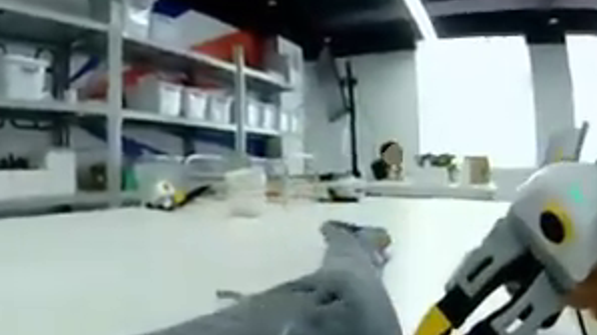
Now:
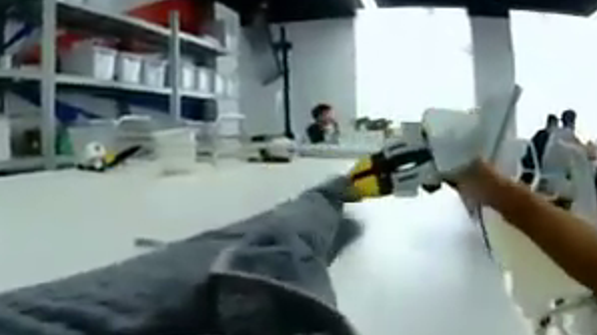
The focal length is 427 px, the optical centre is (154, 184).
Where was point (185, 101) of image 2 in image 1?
[250, 137]
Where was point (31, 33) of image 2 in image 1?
[96, 67]
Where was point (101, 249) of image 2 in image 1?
[180, 299]
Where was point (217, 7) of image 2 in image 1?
[280, 41]
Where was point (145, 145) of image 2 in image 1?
[214, 185]
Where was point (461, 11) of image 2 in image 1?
[519, 38]
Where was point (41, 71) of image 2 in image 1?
[106, 105]
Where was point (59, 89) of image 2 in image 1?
[125, 124]
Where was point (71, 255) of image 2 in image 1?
[150, 305]
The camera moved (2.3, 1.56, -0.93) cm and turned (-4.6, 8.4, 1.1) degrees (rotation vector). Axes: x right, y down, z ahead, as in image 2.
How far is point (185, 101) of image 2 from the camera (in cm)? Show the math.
Match in image 1: (250, 137)
Lens distortion: small
With the camera's turn undone = (250, 137) rotated by (4.6, -8.4, -1.1) degrees = (185, 102)
Parallax in y = 102 − 101 = 1 px, too small to triangulate
Estimated depth ≈ 504.5 cm
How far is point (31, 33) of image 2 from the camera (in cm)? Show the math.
Match in image 1: (96, 67)
Lens distortion: too large to triangulate
Estimated depth ≈ 323.7 cm
